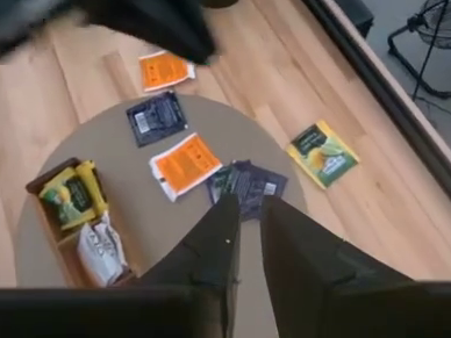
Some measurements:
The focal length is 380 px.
1. Sweeping the gripper from the image's right edge toward its left edge, which object does it meet first, the orange packet at (187, 163) or the yellow-green packet at (324, 156)? Answer in JSON.
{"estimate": "the yellow-green packet"}
2. If a robot used the yellow-green packet at (324, 156)'s position as its estimate of where the orange packet at (187, 163) is, which way would that estimate be off in the image, right or left? Answer in JSON.
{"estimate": "right"}
